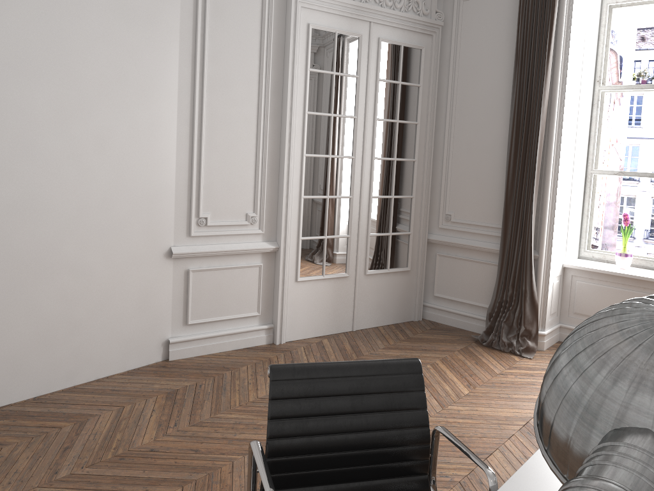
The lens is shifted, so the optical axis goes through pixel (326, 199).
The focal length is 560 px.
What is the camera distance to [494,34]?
192 inches

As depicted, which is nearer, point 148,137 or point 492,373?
point 148,137

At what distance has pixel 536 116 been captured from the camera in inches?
180

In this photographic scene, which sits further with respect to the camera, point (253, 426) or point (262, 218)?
point (262, 218)

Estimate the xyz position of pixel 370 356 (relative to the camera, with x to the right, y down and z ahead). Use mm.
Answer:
(330, 1199, 4321)

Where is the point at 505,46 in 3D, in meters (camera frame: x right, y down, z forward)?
(1.52, -1.31, 4.82)

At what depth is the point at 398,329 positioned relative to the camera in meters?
5.02

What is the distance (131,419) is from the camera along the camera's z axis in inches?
124

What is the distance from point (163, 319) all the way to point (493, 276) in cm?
279

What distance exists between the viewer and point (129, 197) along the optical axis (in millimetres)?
3704

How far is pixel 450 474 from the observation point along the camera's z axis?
9.08 feet

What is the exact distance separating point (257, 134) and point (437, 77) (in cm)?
186

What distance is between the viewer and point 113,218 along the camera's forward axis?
11.9 feet

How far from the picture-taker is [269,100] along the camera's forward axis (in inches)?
169

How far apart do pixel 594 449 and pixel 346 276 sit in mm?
4440

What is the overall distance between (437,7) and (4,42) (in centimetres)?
357

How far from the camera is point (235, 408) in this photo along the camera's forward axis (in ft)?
11.0

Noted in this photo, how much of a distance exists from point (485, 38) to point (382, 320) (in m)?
2.65

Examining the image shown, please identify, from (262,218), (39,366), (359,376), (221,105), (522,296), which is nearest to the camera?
(359,376)

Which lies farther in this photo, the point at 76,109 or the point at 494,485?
the point at 76,109

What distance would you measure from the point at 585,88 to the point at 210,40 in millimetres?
3178

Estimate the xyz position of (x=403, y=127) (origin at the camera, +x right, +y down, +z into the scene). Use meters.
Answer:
(0.68, -0.64, 5.01)

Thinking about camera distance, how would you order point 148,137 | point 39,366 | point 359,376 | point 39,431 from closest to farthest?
point 359,376, point 39,431, point 39,366, point 148,137
